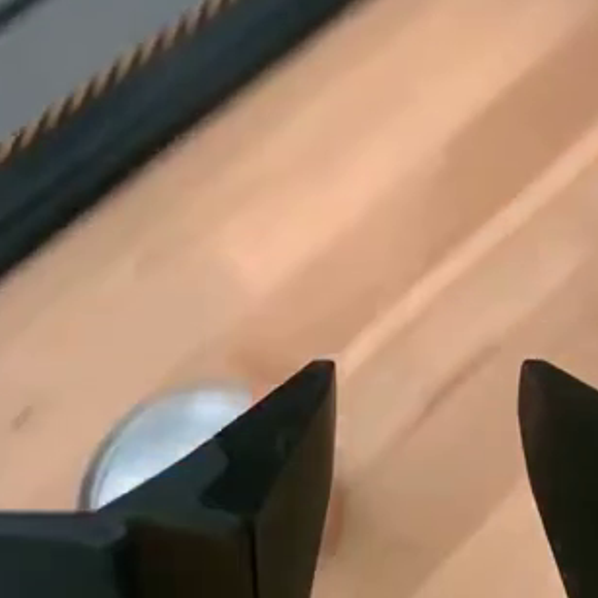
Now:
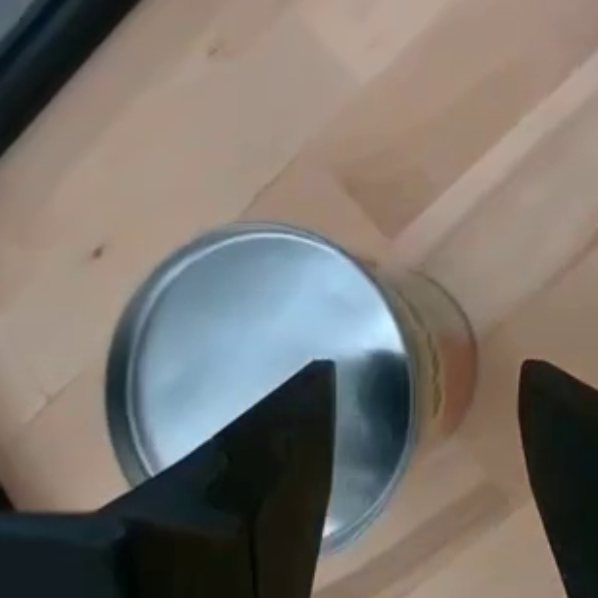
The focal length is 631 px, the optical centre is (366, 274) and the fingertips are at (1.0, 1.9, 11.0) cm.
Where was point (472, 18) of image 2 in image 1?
[341, 251]
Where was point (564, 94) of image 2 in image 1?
[405, 303]
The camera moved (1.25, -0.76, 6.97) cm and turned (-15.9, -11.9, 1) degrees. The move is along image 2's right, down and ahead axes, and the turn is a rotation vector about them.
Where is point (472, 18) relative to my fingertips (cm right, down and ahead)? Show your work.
Same point in image 1: (341, 251)
Lens distortion: small
Without the rotation = (341, 251) rotated by (15.9, 11.9, -1) degrees = (474, 66)
Shift in y = 66 - 18 = 48 px
Pixels from centre = 66 - 274 = -208 px
Depth = (focal length * move down - pixels from centre * move ahead) / shift = (631 * (-0.76) - (-208) * 6.97) / 48 = (-479.56 - (-1449.76)) / 48 = 970.2 / 48 = 20.2 cm
Right of the camera = (x - centre x) * depth / focal length = (472 - 366) * 20.2 / 631 = 3.4 cm
Down from the camera = (y - centre y) * depth / focal length = (18 - 274) * 20.2 / 631 = -8.2 cm
Offset = (right, down, depth) - fingertips = (3.4, -8.2, 20.2) - (1.0, 1.9, 11.0) = (2.4, -10.1, 9.2) cm
If I closed now, would that point be between the fingertips? no
